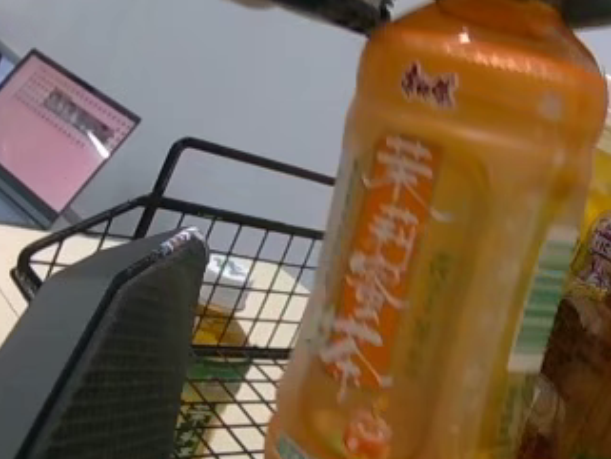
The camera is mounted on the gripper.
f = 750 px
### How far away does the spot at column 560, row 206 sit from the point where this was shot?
14.9 centimetres.

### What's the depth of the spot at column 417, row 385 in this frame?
15.5 centimetres.

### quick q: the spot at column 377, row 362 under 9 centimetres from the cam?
No.

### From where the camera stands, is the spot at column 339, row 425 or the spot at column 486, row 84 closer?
The spot at column 486, row 84.

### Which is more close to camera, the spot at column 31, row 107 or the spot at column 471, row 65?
The spot at column 471, row 65.

